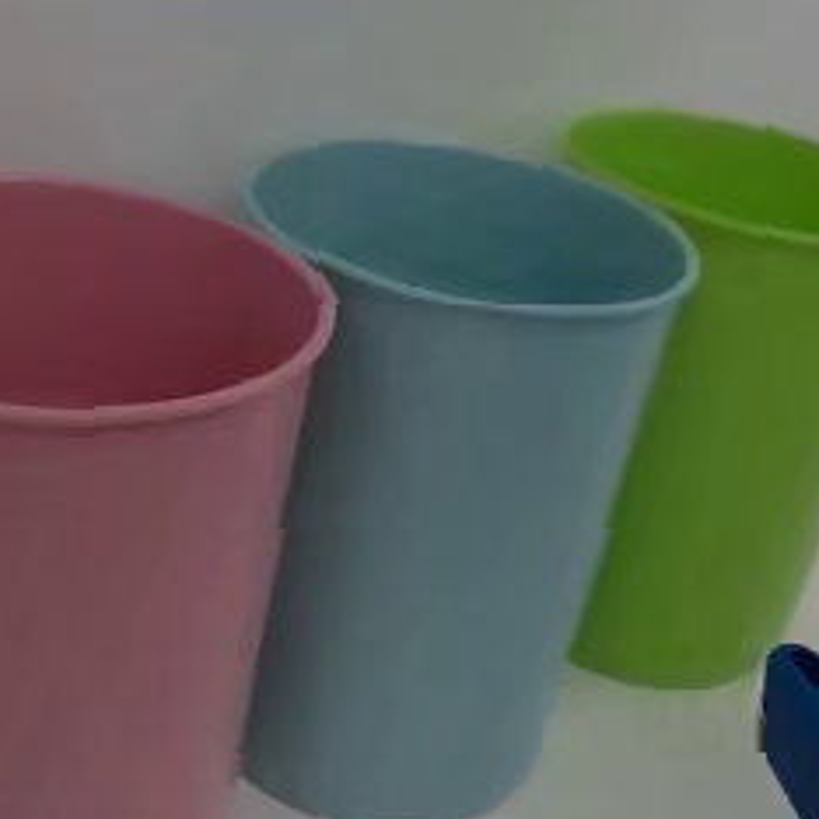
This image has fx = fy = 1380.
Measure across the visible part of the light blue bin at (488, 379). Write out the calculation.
Real size ≈ 26.3 cm
Edges: (468, 817), (473, 152)
Apparent size = sqrt((473 - 468)^2 + (817 - 152)^2) = 665 px
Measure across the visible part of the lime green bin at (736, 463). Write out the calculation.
Real size ≈ 25.3 cm
Edges: (752, 127), (752, 666)
Apparent size = 666 - 127 = 539 px
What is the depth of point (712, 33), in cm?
68.5
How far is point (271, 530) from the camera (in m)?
0.411
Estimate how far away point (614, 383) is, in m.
0.458
